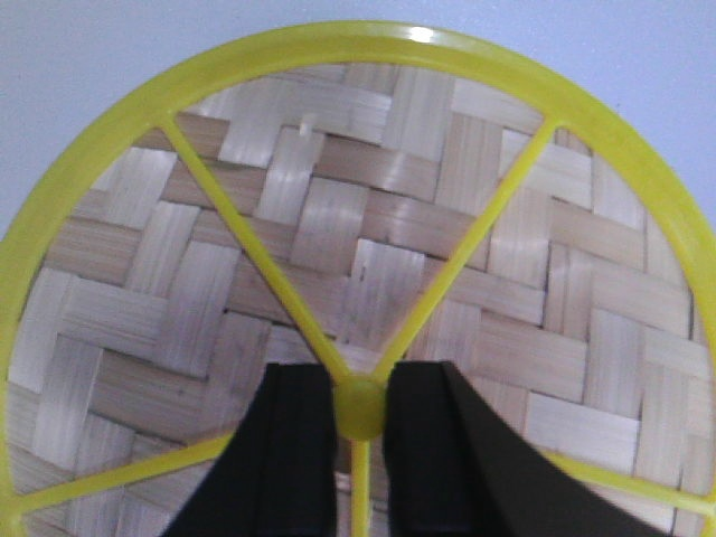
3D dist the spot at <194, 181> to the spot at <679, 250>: 0.135 m
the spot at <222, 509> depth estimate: 0.072 m
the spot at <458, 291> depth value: 0.141 m
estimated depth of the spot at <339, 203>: 0.144 m
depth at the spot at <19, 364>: 0.145 m
